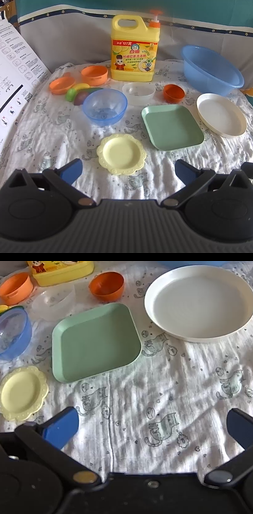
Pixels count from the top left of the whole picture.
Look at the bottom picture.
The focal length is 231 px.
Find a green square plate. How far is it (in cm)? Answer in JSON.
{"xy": [95, 342], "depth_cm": 36.4}
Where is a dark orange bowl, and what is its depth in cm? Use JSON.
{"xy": [107, 285], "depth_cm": 42.8}
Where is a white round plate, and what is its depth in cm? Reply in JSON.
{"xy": [200, 303], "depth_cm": 38.4}
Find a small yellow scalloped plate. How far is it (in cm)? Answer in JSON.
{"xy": [22, 392], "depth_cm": 31.9}
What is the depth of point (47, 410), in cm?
29.7
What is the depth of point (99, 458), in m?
0.25
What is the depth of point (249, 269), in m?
0.43
